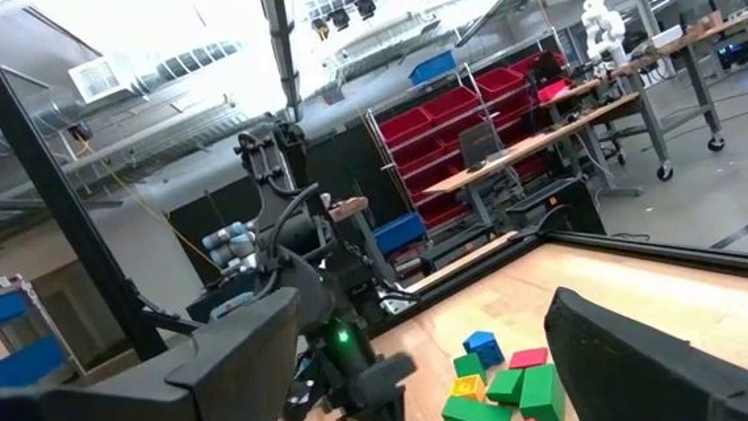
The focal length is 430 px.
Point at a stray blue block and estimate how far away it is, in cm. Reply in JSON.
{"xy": [480, 345], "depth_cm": 50.7}
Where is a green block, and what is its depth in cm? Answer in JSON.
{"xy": [540, 403], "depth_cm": 37.0}
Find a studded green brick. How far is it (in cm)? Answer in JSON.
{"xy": [506, 386], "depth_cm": 42.9}
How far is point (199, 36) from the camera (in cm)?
348.8
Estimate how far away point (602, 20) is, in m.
3.370
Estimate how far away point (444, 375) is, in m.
0.548
